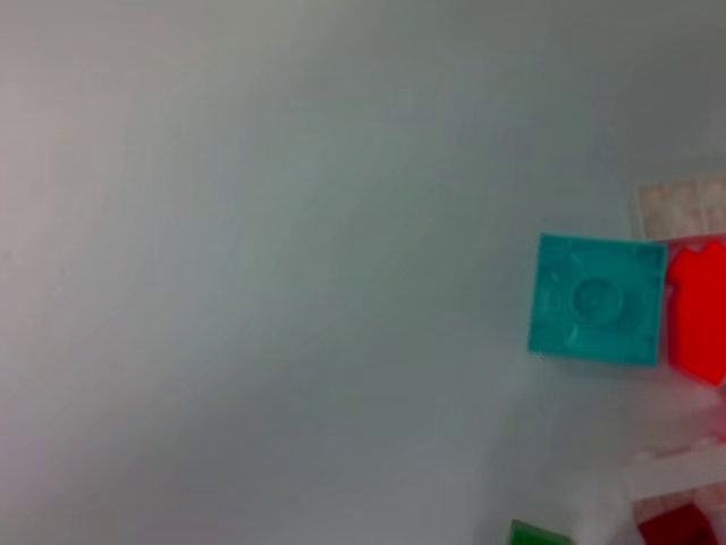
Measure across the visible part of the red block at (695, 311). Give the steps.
True span ~ 3.3 cm
Endpoints: (695, 248), (695, 377)
Apparent span = 377 - 248 = 129 px
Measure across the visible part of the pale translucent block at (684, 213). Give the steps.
True span ~ 1.6 cm
Endpoints: (680, 179), (687, 237)
Apparent span = sqrt((687 - 680)**2 + (237 - 179)**2) = 58 px
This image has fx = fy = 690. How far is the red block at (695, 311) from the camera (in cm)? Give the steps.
Distance = focal length * true span / apparent span = 690 * 3.3 / 129 = 17.7 cm
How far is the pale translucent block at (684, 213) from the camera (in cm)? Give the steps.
Distance = focal length * true span / apparent span = 690 * 1.6 / 58 = 19.0 cm
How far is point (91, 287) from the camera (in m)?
0.22
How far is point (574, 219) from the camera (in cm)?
19.3
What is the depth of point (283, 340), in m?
0.20
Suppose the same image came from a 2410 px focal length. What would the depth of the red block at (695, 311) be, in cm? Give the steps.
Distance = focal length * true span / apparent span = 2410 * 3.3 / 129 = 61.7 cm
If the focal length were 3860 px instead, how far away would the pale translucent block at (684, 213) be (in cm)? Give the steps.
Distance = focal length * true span / apparent span = 3860 * 1.6 / 58 = 106.5 cm
